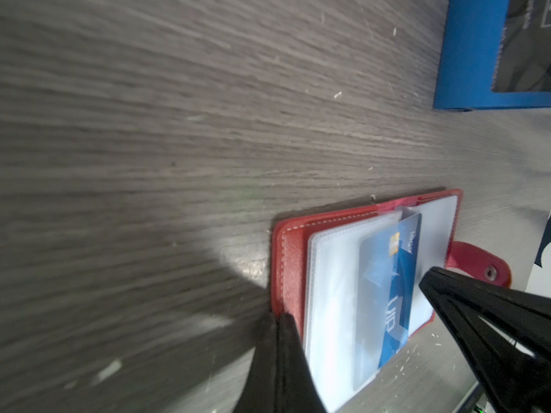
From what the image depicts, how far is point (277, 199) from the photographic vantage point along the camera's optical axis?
8.5 cm

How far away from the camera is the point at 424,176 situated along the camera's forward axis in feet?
0.461

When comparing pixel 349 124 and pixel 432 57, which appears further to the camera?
pixel 432 57

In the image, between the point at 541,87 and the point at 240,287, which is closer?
the point at 240,287

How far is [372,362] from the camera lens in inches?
5.12

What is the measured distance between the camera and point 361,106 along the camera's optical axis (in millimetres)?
96

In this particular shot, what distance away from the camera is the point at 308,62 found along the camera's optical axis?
78mm

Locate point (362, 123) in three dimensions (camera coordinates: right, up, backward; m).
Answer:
(0.037, 0.034, -0.099)

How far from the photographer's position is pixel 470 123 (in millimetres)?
161

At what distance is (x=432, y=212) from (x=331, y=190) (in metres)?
0.079

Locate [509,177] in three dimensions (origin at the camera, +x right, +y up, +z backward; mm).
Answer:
(246, 29, -243)

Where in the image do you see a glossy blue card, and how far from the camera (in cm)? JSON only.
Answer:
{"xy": [399, 286], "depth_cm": 12.9}

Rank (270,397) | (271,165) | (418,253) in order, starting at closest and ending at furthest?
(270,397) → (271,165) → (418,253)

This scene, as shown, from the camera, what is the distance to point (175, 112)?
0.060m

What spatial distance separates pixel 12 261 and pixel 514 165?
368mm

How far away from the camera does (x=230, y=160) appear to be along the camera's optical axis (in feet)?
0.233

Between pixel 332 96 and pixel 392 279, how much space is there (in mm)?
92

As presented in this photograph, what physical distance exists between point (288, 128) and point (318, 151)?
1.7cm
